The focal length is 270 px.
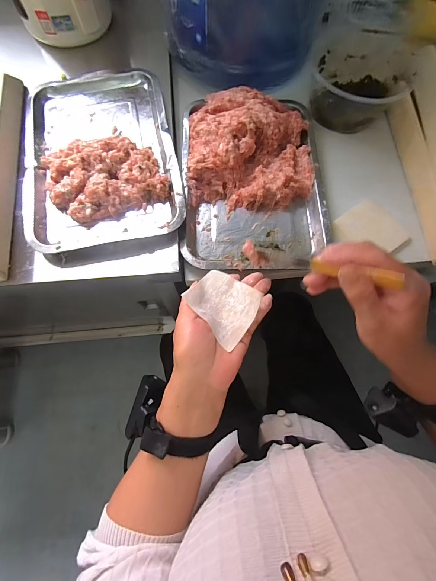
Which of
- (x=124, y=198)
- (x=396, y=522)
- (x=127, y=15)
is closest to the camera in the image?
(x=396, y=522)

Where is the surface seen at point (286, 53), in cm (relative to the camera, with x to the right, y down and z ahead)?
(10.8, -37.6, 42.3)

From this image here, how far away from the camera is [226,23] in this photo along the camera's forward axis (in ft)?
1.238

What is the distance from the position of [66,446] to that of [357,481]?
43.11 inches

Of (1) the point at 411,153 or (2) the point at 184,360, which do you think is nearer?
(2) the point at 184,360

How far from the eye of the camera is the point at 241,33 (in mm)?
384

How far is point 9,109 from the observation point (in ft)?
1.245

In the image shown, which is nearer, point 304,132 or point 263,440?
point 263,440

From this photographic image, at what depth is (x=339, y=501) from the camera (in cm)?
20.6

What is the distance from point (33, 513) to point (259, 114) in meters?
1.355

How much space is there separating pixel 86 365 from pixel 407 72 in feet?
3.912

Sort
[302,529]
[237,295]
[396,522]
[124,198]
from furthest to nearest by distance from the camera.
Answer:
[124,198] > [237,295] > [302,529] > [396,522]

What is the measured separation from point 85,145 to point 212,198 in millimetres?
182

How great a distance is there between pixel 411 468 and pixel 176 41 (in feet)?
2.071

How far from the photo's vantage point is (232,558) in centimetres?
18.7

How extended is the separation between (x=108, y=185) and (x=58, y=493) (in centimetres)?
113.0

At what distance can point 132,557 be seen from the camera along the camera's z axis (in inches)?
9.61

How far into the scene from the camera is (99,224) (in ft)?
1.199

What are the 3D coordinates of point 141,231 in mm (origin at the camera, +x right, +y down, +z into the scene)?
(-100, -77, 348)

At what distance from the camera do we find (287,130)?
0.424m

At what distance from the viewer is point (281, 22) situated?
0.378 meters

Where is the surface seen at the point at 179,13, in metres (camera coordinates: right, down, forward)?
(-0.057, -0.413, 0.399)

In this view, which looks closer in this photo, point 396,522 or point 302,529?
point 396,522
